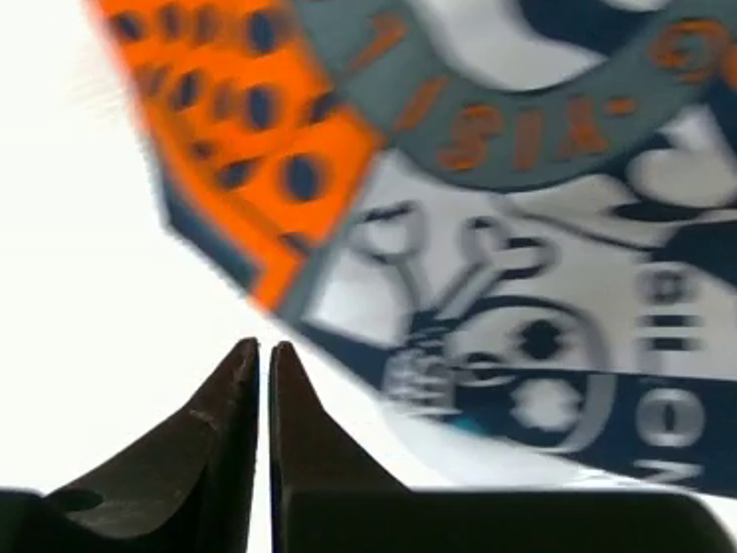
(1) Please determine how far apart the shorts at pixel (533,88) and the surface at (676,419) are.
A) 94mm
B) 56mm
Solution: A)
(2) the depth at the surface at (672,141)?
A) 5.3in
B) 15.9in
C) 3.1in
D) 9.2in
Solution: D)
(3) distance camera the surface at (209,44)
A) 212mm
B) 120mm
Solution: A)
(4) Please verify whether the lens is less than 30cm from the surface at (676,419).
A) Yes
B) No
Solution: A)
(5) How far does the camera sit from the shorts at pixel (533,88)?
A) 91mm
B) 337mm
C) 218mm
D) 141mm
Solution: C)
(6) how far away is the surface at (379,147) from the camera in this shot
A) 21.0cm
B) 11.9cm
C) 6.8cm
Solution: A)
